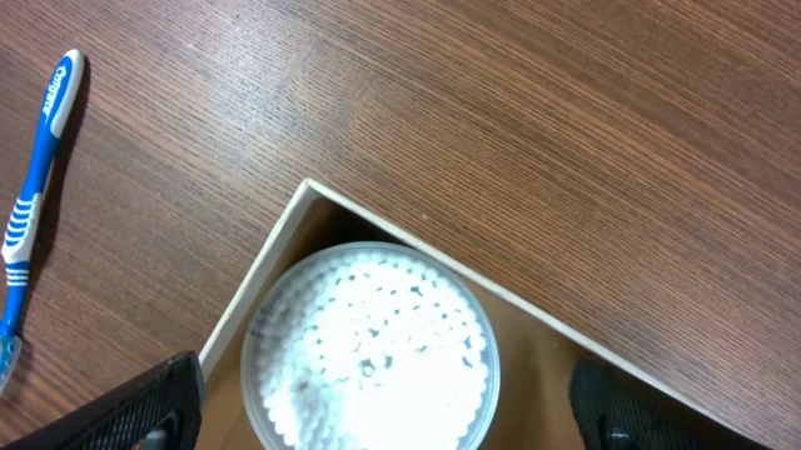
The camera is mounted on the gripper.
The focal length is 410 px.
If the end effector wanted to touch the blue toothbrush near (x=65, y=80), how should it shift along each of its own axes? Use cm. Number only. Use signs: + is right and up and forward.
[-17.4, +5.2, +15.0]
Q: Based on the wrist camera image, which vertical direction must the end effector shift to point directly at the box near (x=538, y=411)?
down
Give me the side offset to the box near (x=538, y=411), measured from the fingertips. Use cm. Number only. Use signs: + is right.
+7.1
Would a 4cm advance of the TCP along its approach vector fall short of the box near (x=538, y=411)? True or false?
true
